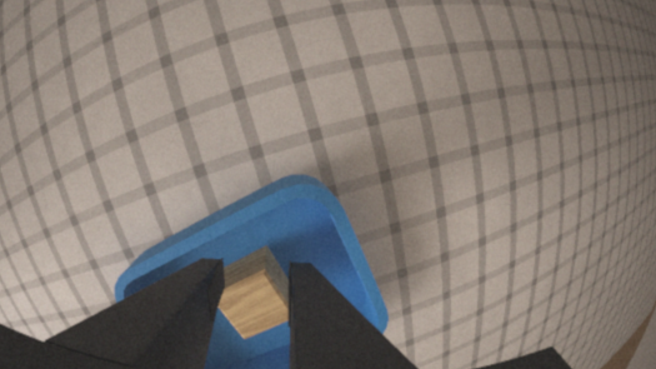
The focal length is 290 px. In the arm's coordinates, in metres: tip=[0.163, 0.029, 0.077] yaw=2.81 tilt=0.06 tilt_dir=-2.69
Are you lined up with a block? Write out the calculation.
Block: pixel (255, 293)
Spot straight below the gripper: (262, 228)
Offset right in the picture ≈ -0.001 m
Offset up in the picture ≈ -0.021 m
Picture right, in the arm's axes = (cos(yaw), sin(yaw)) = (cos(2.81), sin(2.81)) = (-0.946, 0.326)
Picture up, in the arm's axes = (-sin(yaw), cos(yaw)) = (-0.326, -0.946)
Move = offset right × picture right + offset up × picture up = -0.001 × (-0.946, 0.326) + (-0.021) × (-0.326, -0.946) = (0.008, 0.020) m
Target = tip + move = (0.163, 0.029) + (0.008, 0.020) = (0.171, 0.049) m
Length of the move = √(0.008² + 0.020²) = 0.022 m
Lined up (within 0.02 m)? 0.022 ≥ 0.02, so no
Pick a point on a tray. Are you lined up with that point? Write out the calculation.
Tray: pixel (286, 242)
Spot straight below the gripper: (262, 228)
Offset right in the picture ≈ 0.013 m
Offset up in the picture ≈ -0.007 m
Picture right, in the arm's axes = (cos(yaw), sin(yaw)) = (cos(2.81), sin(2.81)) = (-0.946, 0.326)
Picture up, in the arm's axes = (-sin(yaw), cos(yaw)) = (-0.326, -0.946)
Move = offset right × picture right + offset up × picture up = 0.013 × (-0.946, 0.326) + (-0.007) × (-0.326, -0.946) = (-0.010, 0.011) m
Target = tip + move = (0.163, 0.029) + (-0.010, 0.011) = (0.153, 0.040) m
Length of the move = √((-0.010)² + 0.011²) = 0.015 m
Lined up (within 0.02 m)? 0.015 < 0.02, so yes
